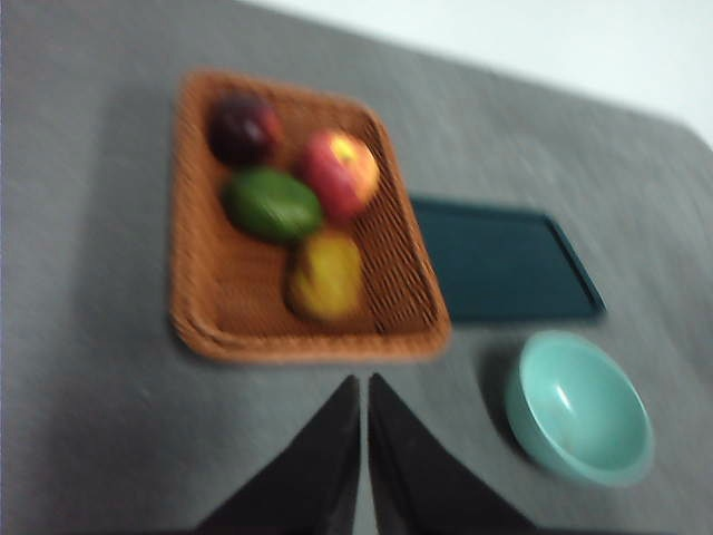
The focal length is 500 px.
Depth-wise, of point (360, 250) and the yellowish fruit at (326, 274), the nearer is the yellowish fruit at (326, 274).
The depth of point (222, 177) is 44.8 cm.
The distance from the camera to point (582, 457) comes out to 42.1 cm.
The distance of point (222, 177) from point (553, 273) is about 37.0 cm.
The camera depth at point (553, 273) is 57.2 cm.
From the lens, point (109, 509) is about 28.3 cm away.
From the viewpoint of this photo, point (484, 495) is 7.4 cm away.
